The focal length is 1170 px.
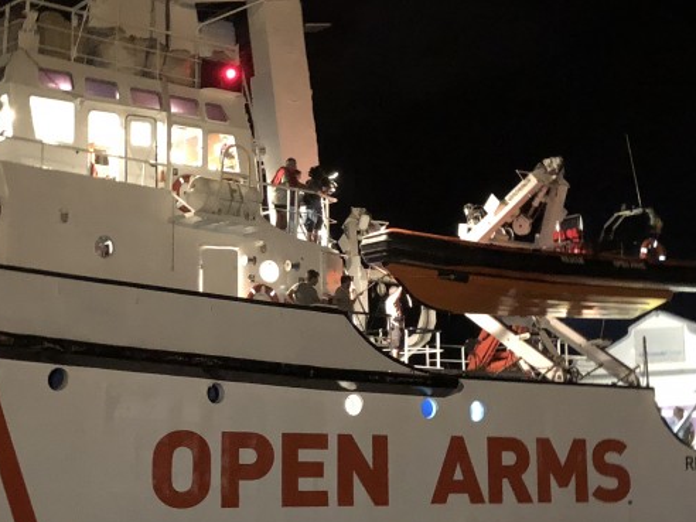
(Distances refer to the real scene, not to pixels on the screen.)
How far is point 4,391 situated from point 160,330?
1.70 metres

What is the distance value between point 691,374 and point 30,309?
23.9m

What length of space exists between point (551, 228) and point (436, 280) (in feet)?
8.89

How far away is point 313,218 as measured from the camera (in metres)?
13.6

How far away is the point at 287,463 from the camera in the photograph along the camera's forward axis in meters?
12.0

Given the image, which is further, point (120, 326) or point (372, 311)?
point (372, 311)

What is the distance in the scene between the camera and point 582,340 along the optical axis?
1734 centimetres

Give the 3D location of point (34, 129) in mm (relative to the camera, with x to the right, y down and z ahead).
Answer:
(-3302, -1387, 12067)

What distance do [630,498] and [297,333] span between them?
5551 mm

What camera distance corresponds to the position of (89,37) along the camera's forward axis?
13037mm

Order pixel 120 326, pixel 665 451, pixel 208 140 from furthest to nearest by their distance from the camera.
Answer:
pixel 665 451 → pixel 208 140 → pixel 120 326

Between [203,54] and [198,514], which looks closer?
[198,514]

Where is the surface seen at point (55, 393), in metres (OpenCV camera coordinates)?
(-2.65, 1.21, 10.47)

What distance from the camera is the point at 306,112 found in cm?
1529

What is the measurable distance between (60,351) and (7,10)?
178 inches

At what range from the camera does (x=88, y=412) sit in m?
10.7

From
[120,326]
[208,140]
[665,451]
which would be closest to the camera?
[120,326]

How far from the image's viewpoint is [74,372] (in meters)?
10.6

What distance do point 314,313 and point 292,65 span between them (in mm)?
4209

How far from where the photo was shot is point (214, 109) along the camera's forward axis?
13.7m

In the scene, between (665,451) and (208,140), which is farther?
(665,451)

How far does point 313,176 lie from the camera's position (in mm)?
13780

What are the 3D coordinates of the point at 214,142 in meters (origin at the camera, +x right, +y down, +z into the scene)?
(-1.54, -1.37, 13.38)
